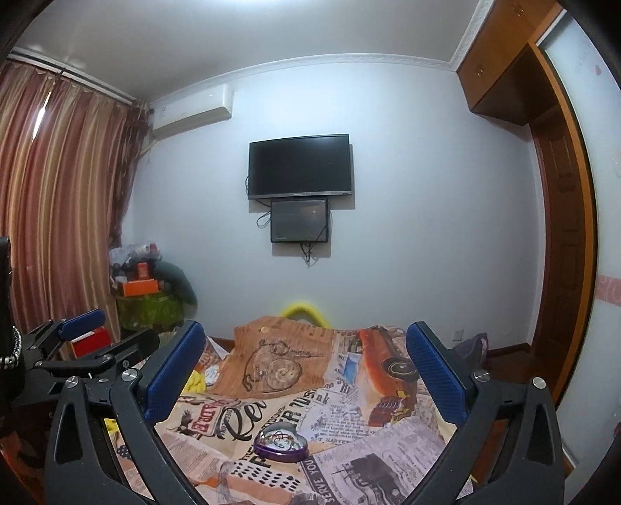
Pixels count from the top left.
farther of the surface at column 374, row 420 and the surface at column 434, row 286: the surface at column 434, row 286
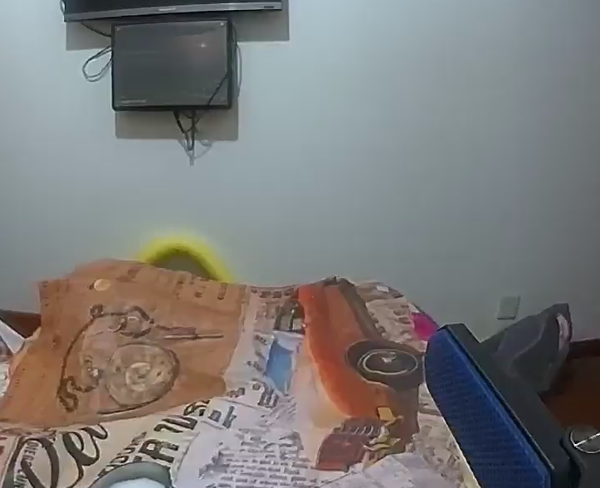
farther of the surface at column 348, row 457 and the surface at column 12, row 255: the surface at column 12, row 255
